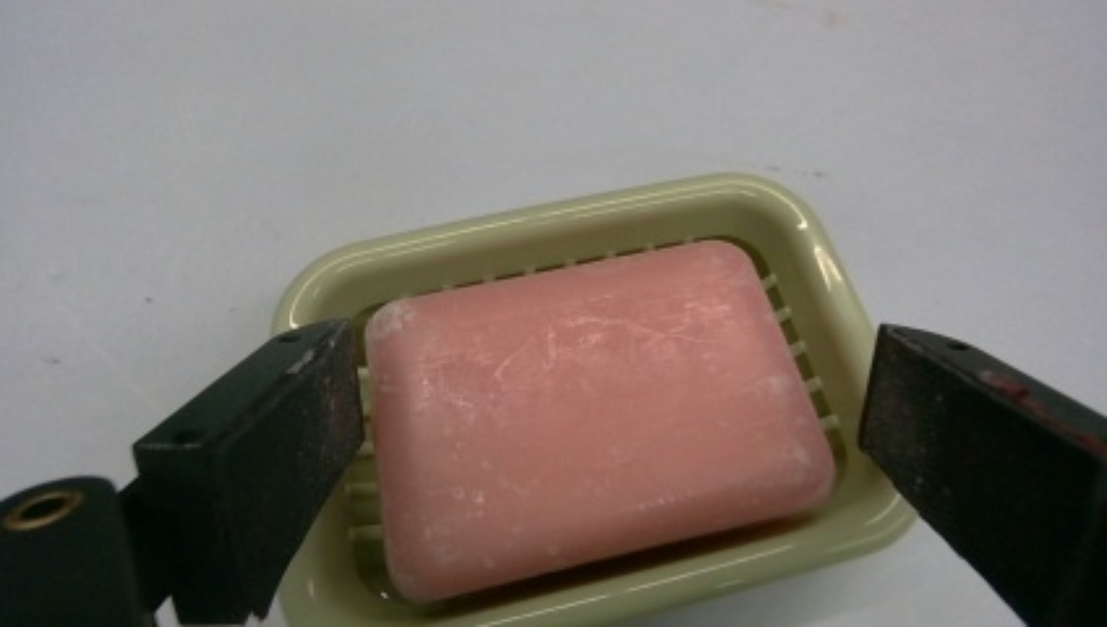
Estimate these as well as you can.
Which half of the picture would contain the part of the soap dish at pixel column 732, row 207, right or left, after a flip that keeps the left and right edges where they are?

right

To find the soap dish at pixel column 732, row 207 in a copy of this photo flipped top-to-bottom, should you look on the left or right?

right

